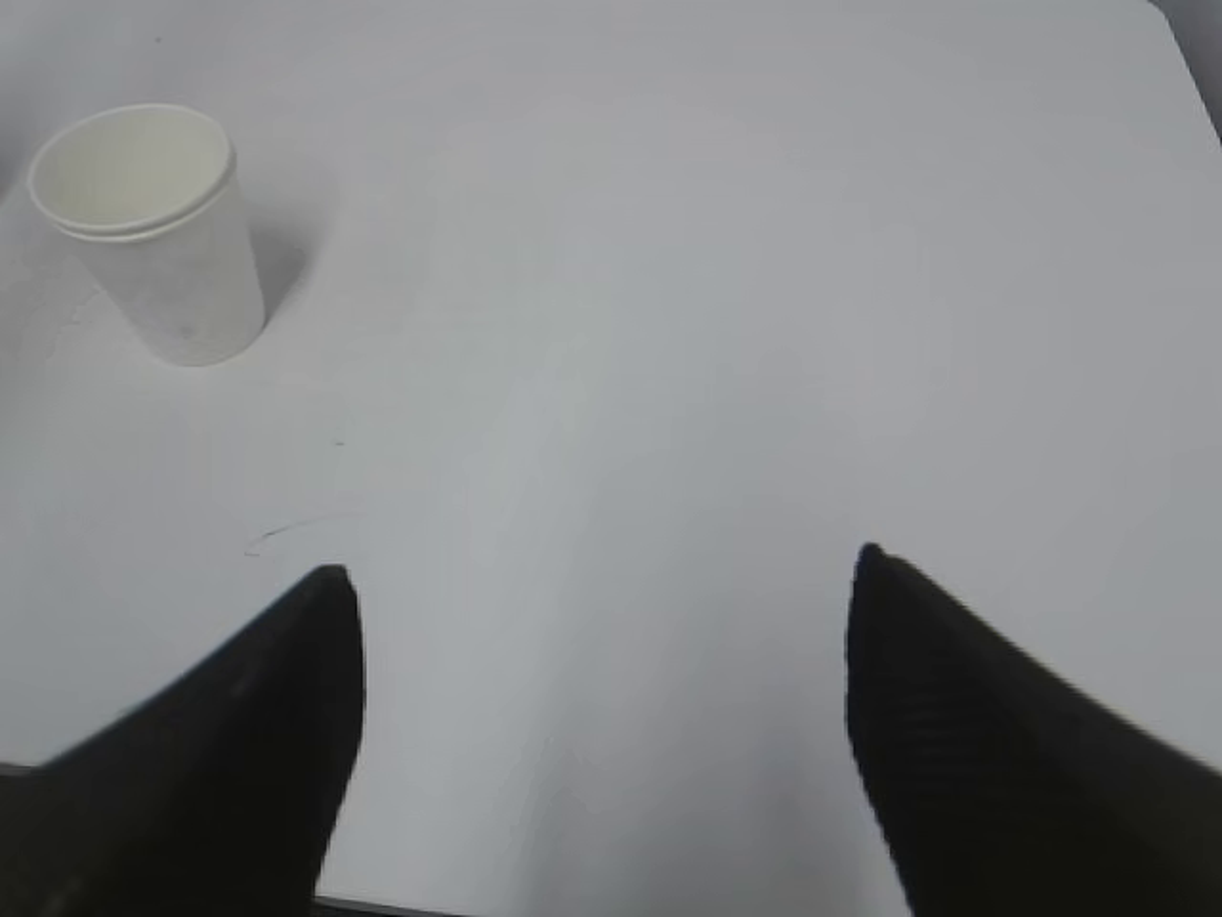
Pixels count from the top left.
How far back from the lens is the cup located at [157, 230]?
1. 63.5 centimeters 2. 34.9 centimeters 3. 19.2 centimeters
2
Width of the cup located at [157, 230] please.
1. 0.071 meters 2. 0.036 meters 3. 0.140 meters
1
